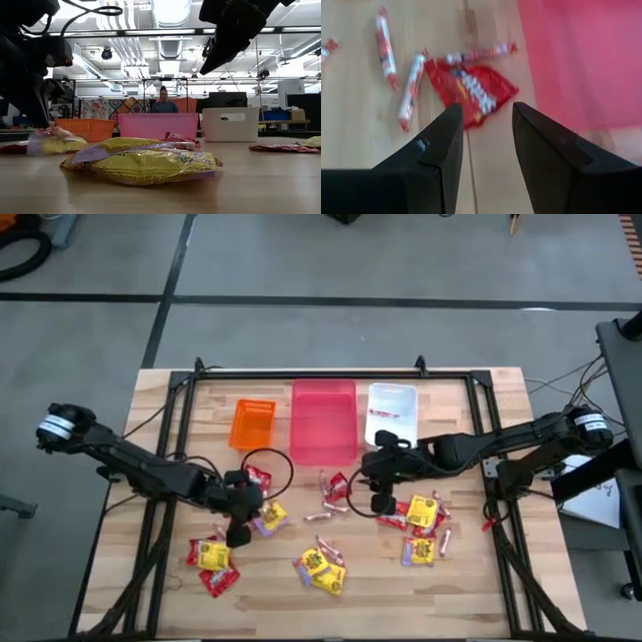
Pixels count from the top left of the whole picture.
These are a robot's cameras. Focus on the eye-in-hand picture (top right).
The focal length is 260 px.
How far does the hand need to go straight ahead to be even with the pink basket at (x=623, y=33)?
Approx. 20.0 cm.
Estimate the left/right move needed to align the gripper with the pink basket at (x=623, y=33).
Close to 16.6 cm right.
